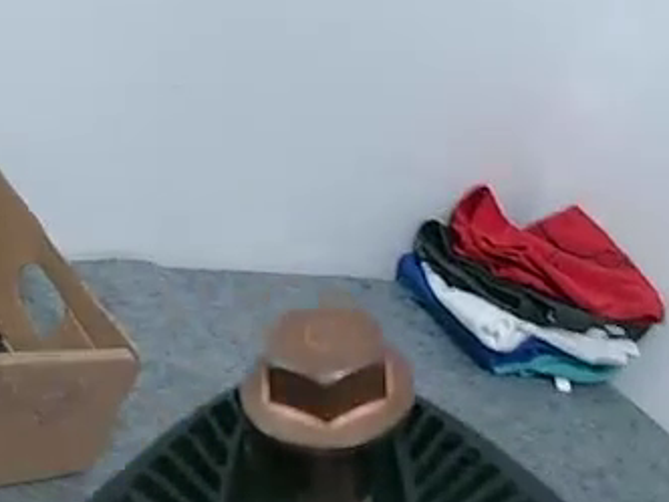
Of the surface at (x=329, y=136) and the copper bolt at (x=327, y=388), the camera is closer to the copper bolt at (x=327, y=388).
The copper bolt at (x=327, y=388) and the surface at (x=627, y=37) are 76.9 centimetres apart.
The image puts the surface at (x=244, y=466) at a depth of 11.2 centimetres.
